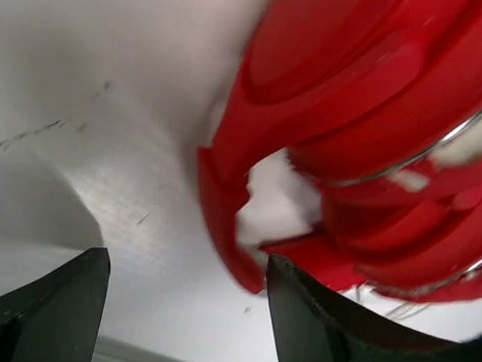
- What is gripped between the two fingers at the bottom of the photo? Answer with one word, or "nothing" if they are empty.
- nothing
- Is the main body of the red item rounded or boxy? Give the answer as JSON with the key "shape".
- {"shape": "rounded"}
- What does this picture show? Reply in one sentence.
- A glossy red object with curved parts and thin silvery trim, which looks like folded headphones, lies on a scuffed pale surface in front of two dark gripper fingers.
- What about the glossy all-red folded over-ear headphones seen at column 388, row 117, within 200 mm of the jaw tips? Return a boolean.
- True
